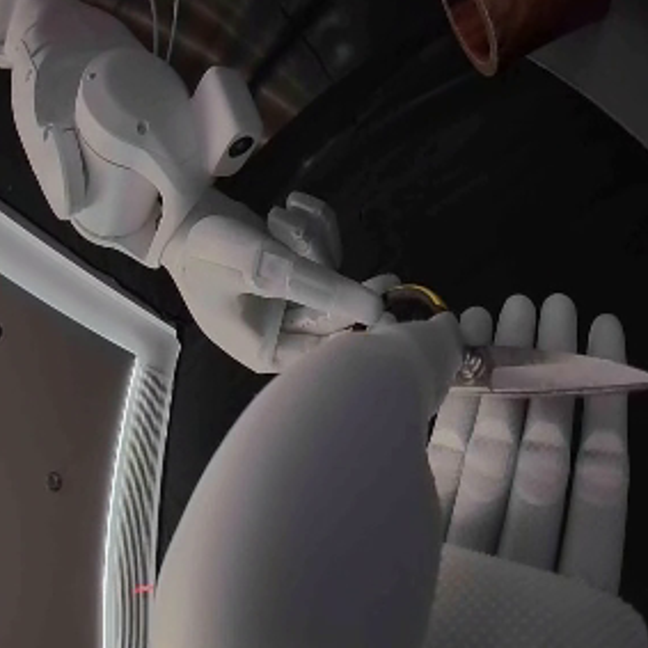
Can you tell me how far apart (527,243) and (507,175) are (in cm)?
17.9

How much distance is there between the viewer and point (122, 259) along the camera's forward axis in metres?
1.181

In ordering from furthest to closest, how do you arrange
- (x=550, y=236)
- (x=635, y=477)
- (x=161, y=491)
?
(x=161, y=491)
(x=550, y=236)
(x=635, y=477)

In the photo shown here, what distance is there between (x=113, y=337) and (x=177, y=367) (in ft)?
1.099

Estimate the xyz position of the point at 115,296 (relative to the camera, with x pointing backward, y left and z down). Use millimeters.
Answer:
(-1235, 922, -126)

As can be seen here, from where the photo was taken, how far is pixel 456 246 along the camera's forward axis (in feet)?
2.174

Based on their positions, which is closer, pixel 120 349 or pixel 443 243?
pixel 443 243

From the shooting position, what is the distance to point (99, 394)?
1.167 m

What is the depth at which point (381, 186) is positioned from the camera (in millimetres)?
903

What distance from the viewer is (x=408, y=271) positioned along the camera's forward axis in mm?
725

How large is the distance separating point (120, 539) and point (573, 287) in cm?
167.1

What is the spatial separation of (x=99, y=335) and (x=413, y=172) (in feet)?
4.342

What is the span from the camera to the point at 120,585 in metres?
0.967

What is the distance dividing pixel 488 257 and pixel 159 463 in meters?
1.453

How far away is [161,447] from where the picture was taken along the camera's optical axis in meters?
1.323

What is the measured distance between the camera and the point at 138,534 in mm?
1107

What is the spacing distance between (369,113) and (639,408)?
1019 millimetres

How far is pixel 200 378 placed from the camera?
124.2cm

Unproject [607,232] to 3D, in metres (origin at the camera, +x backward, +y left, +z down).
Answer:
(-0.437, -0.539, -0.172)

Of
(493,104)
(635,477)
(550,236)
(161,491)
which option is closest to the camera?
(635,477)

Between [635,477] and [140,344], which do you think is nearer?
[635,477]

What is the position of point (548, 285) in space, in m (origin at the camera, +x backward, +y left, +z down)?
(-0.493, -0.421, -0.075)

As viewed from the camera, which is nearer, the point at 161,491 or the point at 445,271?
the point at 445,271
